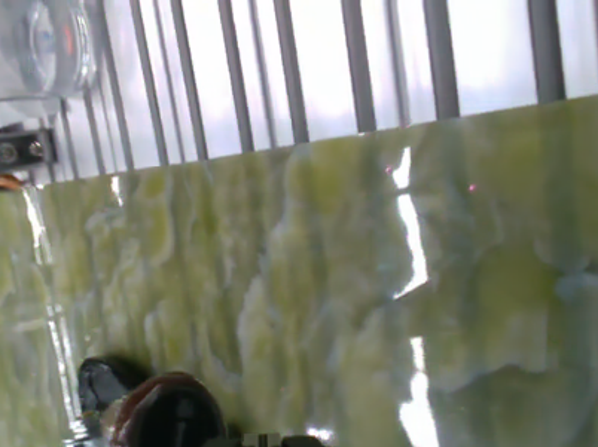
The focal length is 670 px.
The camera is 224 millimetres above the table.
